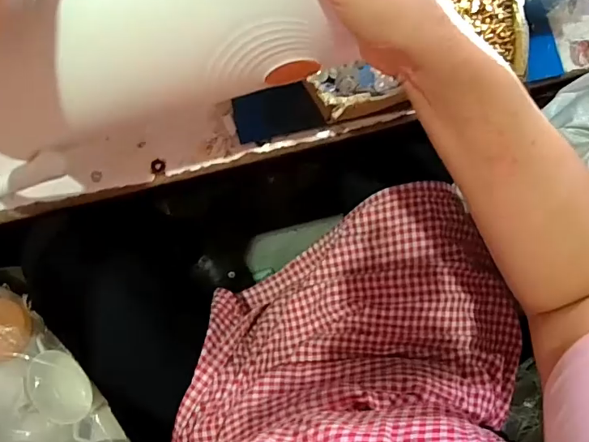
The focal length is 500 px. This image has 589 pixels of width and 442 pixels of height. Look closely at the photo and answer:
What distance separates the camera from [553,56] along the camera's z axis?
458 millimetres

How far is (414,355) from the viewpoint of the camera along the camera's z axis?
1.752ft

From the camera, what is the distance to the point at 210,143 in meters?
0.480

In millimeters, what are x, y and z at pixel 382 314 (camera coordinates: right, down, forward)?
(100, 105, 546)

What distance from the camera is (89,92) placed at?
0.293m

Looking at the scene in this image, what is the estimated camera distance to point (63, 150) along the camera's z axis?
340mm

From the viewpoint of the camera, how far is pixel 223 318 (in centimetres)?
56.8

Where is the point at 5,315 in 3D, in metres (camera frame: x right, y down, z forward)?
(-0.389, 0.145, 0.600)

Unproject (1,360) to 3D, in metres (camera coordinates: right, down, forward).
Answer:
(-0.395, 0.211, 0.592)

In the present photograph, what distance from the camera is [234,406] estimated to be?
0.501 meters

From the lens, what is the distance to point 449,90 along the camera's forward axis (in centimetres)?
25.2

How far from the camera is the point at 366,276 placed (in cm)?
56.6

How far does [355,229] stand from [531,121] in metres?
0.347
